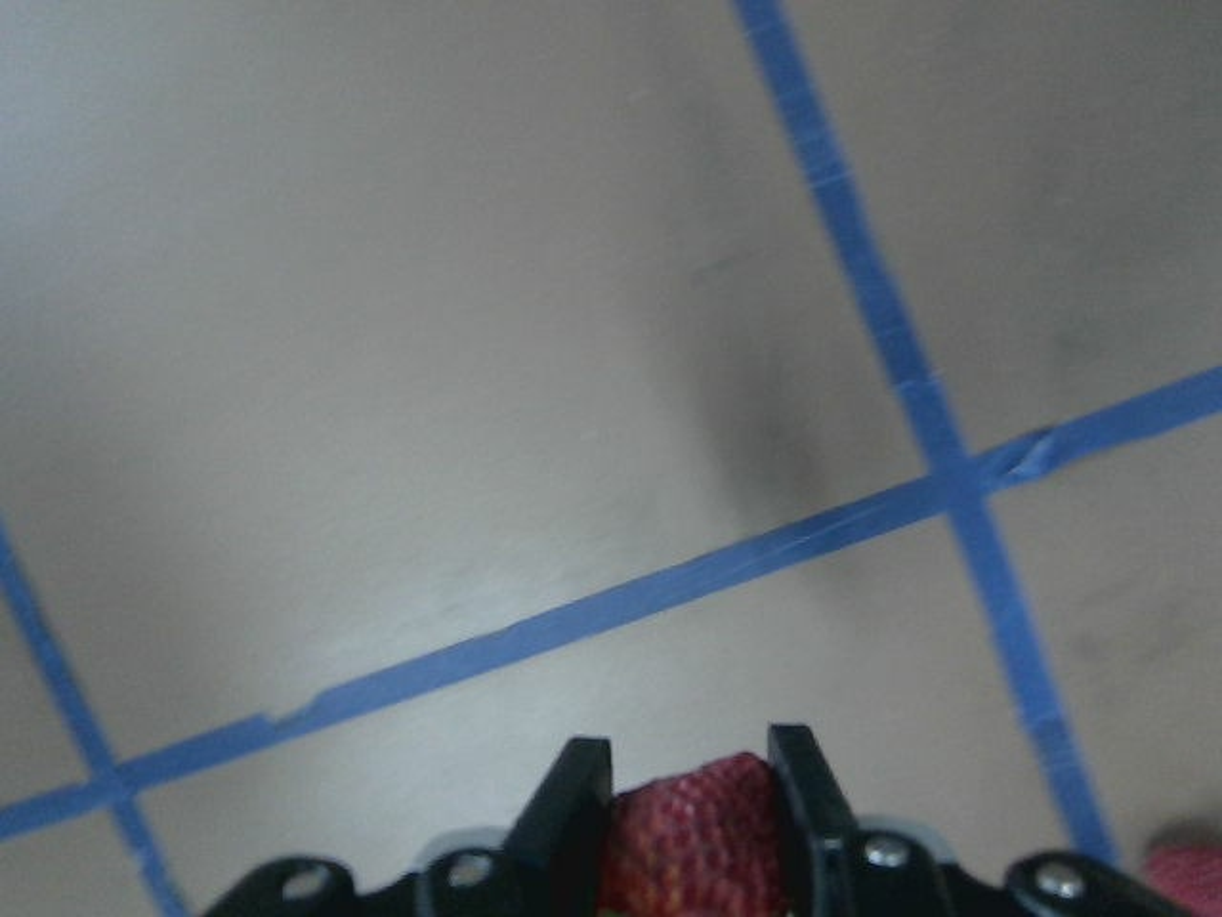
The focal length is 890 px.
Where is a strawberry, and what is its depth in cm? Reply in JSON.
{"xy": [694, 839], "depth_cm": 12.8}
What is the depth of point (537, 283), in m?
0.213
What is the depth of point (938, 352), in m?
0.204
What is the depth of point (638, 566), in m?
0.221
